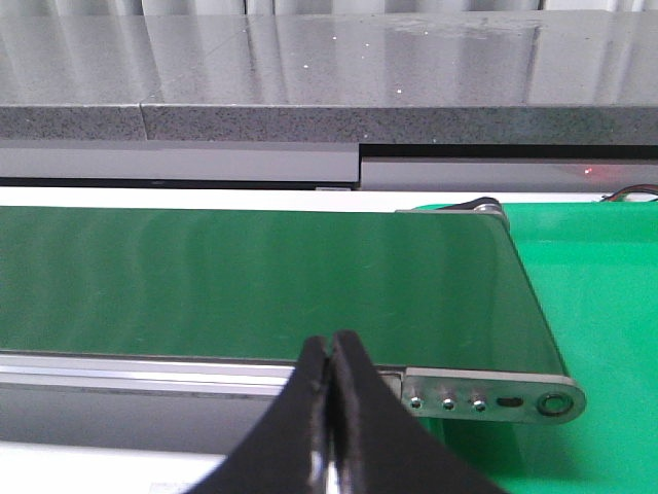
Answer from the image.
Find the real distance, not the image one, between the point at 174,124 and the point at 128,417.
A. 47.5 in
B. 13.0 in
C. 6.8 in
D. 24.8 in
B.
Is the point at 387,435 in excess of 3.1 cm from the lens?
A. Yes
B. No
A.
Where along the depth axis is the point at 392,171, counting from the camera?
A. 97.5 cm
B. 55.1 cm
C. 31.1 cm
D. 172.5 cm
B.
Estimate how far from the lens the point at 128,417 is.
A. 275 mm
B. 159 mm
A.
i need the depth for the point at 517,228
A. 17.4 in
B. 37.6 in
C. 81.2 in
A.
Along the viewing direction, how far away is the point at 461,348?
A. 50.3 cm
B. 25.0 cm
B.
